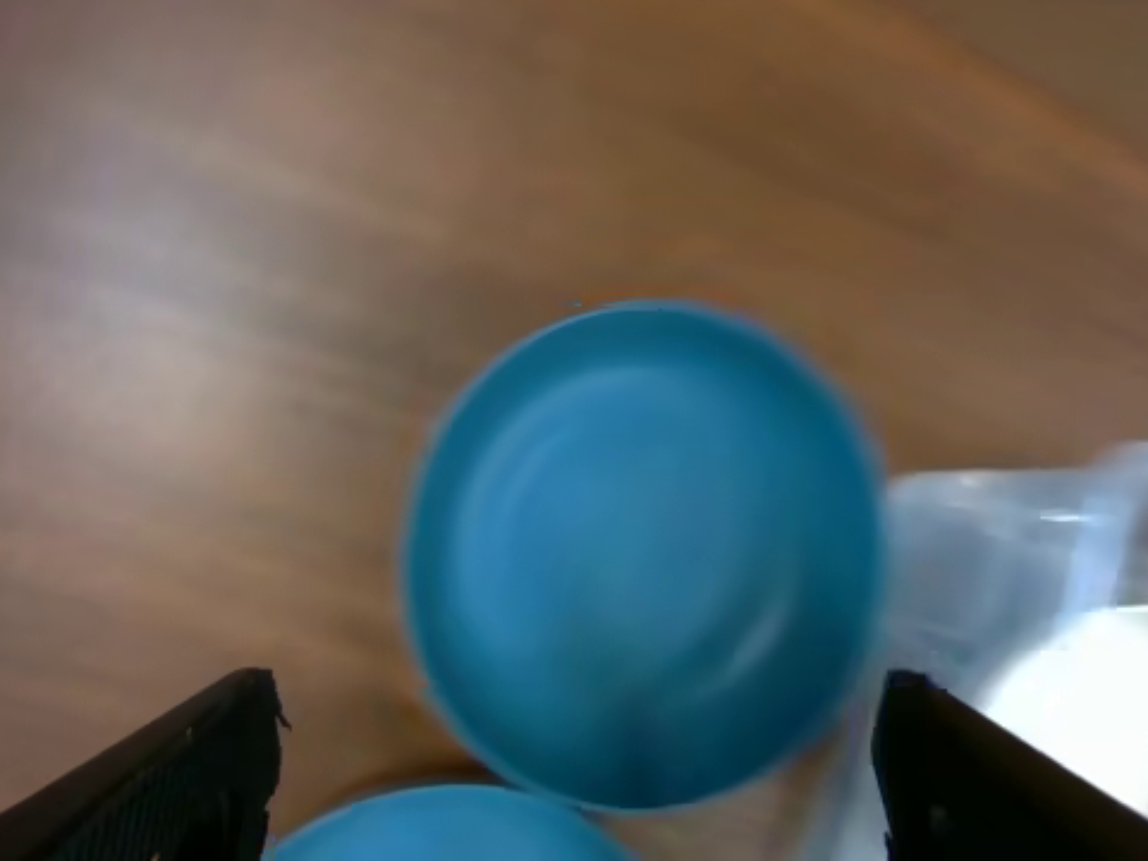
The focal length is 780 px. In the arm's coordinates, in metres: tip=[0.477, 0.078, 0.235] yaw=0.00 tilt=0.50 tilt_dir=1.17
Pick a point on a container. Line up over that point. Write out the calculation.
Container: pixel (1012, 563)
Where the gripper would land: (466, 509)
Error right in the picture ≈ 0.276 m
Error up in the picture ≈ -0.032 m
Picture right, in the arm's axes = (cos(yaw), sin(yaw)) = (cos(0.00), sin(0.00)) = (1.000, 0.000)
Picture up, in the arm's axes = (-sin(yaw), cos(yaw)) = (0.000, 1.000)
Move = error right × picture right + error up × picture up = 0.276 × (1.000, 0.000) + (-0.032) × (0.000, 1.000) = (0.276, -0.032) m
Goal = tip + move = (0.477, 0.078) + (0.276, -0.032) = (0.753, 0.046) m
Length of the move = √(0.276² + (-0.032)²) = 0.278 m
Lined up already (within 0.02 m)? 0.278 ≥ 0.02, so no
